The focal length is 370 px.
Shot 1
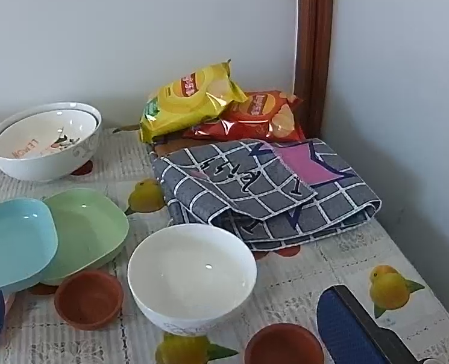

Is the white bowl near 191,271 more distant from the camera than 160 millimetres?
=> yes
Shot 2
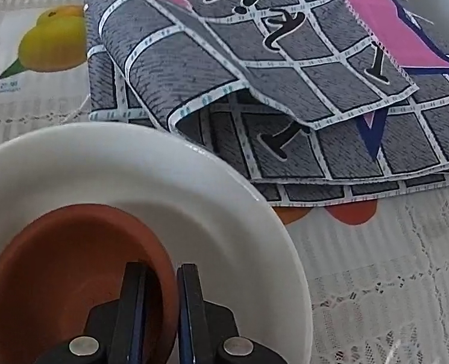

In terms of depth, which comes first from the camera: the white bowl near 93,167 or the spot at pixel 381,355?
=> the white bowl near 93,167
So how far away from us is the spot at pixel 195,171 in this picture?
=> 116 millimetres
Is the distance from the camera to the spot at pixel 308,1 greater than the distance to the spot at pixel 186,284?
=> yes
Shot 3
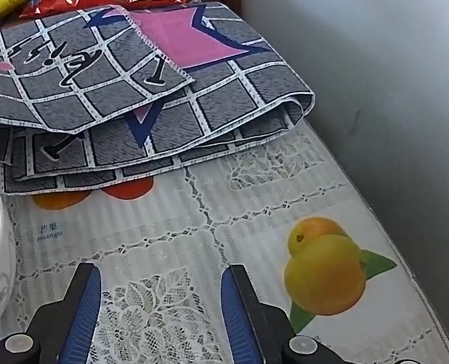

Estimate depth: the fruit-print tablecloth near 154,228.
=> 221 millimetres
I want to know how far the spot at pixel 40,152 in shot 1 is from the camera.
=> 584 millimetres
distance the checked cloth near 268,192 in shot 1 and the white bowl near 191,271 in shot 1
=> 162 millimetres
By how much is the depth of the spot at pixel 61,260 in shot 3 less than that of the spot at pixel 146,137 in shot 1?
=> 399 millimetres
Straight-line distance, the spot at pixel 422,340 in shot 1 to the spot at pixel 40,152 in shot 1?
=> 630 millimetres
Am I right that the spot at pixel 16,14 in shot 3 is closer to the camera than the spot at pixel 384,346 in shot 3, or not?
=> no
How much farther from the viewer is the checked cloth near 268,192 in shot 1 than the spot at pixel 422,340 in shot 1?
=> 155 millimetres
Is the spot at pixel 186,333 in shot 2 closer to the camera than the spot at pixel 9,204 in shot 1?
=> yes
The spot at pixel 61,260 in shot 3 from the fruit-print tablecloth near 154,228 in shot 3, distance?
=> 60 millimetres
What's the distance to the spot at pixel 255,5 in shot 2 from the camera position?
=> 208 millimetres
